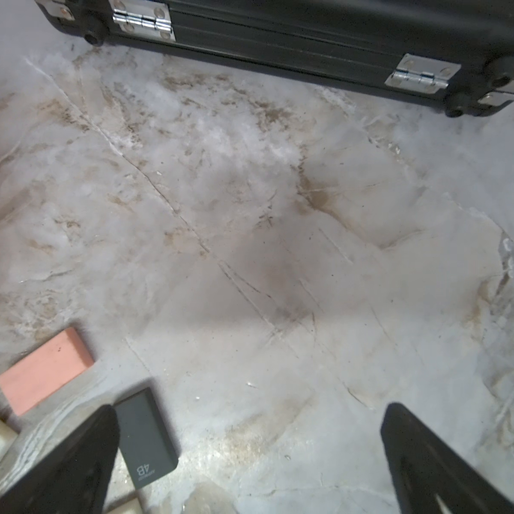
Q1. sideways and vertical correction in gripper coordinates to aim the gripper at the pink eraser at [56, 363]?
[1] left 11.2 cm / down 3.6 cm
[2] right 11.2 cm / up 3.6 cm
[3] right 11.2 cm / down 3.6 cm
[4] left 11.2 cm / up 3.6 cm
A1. [1]

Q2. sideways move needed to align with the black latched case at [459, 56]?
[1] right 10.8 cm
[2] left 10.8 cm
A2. [1]

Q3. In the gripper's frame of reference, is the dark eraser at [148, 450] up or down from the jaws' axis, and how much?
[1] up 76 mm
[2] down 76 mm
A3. [2]

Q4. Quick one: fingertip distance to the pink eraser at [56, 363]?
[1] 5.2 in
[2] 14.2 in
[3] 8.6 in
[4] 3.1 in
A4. [1]

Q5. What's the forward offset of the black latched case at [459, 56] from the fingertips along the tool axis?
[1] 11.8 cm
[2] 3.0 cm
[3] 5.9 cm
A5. [1]

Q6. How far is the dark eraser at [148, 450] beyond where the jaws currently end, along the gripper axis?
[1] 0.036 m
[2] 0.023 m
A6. [1]

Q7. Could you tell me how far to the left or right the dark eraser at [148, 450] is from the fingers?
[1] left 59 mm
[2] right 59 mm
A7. [1]

